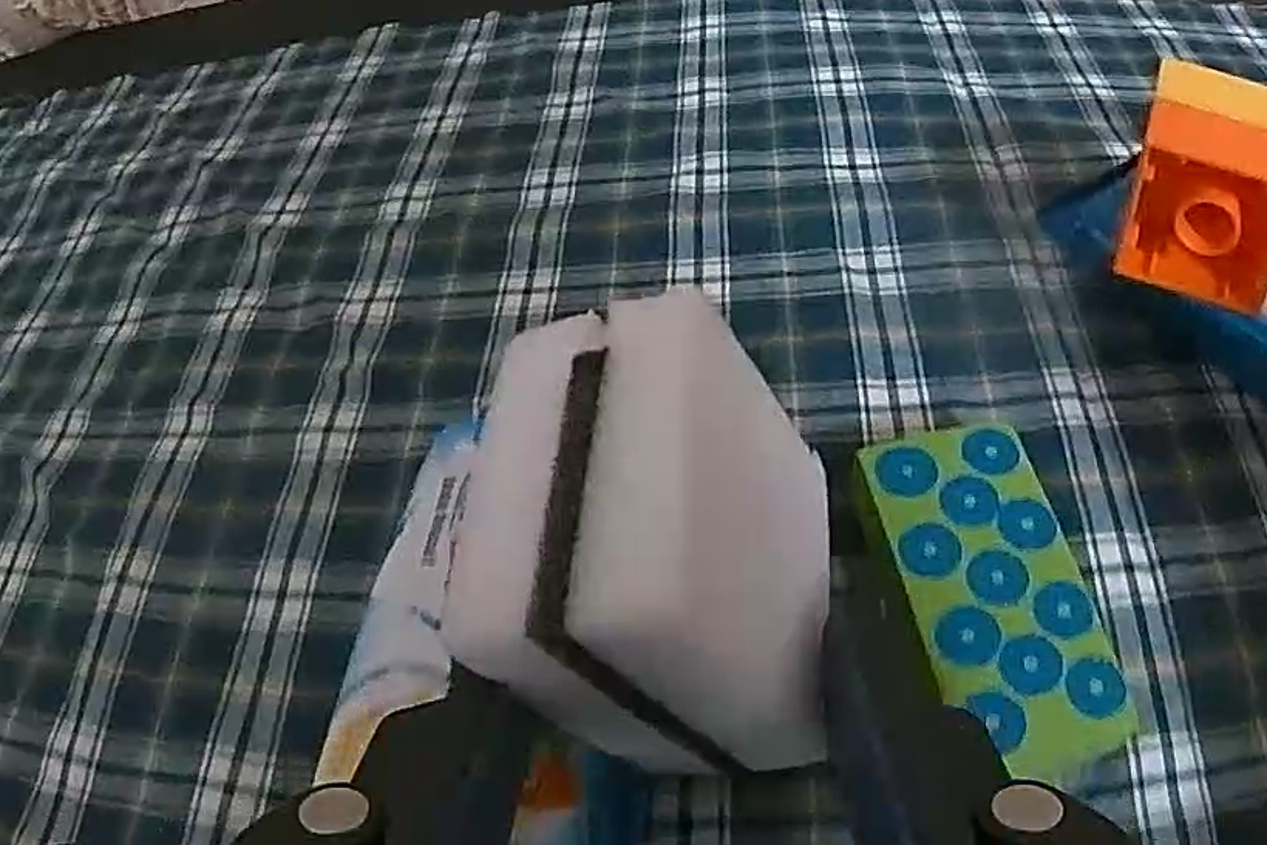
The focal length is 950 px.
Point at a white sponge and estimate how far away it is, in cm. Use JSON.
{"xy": [668, 644], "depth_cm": 9.1}
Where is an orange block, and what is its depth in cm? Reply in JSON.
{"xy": [1218, 192], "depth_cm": 15.0}
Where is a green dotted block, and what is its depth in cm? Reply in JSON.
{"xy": [960, 512], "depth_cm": 14.7}
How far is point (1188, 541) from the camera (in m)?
0.154
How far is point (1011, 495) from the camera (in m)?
0.149
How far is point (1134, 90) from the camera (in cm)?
25.2
